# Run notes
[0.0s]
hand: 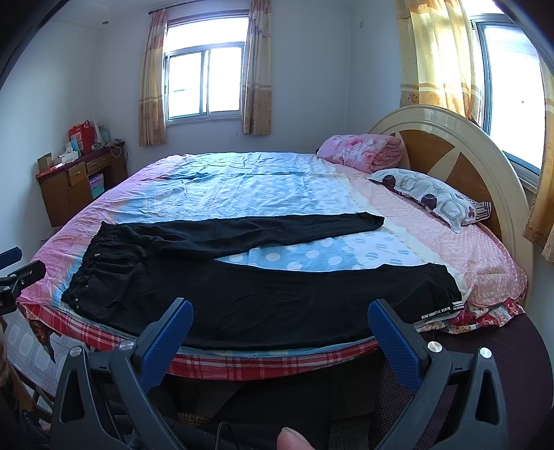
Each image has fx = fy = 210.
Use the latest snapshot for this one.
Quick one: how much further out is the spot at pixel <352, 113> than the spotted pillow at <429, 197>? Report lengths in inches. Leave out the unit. 52.3
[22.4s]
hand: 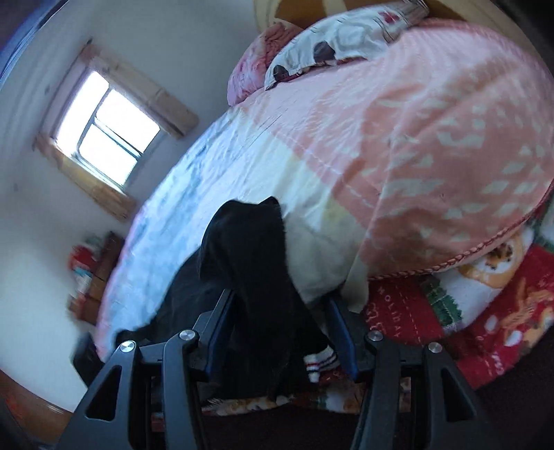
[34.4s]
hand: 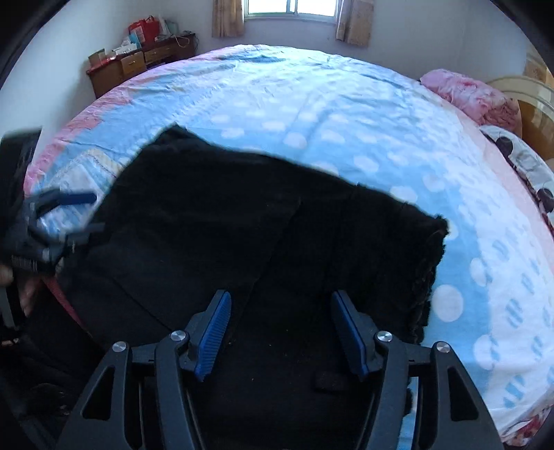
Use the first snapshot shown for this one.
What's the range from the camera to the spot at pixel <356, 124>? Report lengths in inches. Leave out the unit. 79.9
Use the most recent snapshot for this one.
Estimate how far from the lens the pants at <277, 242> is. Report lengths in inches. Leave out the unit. 5.0
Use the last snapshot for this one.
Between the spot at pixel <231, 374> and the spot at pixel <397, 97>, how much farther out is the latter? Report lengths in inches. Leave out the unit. 13.3
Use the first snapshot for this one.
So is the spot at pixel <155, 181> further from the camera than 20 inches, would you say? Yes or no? yes
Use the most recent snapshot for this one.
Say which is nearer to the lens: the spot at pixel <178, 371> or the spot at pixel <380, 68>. spot at pixel <178, 371>
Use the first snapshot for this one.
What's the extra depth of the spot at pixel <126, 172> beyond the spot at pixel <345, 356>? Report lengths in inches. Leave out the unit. 73.4
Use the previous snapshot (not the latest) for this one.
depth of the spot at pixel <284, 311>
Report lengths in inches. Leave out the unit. 3.7
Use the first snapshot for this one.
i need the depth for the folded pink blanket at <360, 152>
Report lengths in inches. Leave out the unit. 48.3
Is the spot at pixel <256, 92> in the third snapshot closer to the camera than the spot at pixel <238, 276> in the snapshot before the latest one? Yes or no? no
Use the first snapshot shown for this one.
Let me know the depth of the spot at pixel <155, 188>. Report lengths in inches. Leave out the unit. 33.4
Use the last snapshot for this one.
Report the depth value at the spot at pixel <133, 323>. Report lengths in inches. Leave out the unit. 4.0
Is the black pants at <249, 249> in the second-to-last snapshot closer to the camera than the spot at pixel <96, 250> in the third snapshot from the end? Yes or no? yes
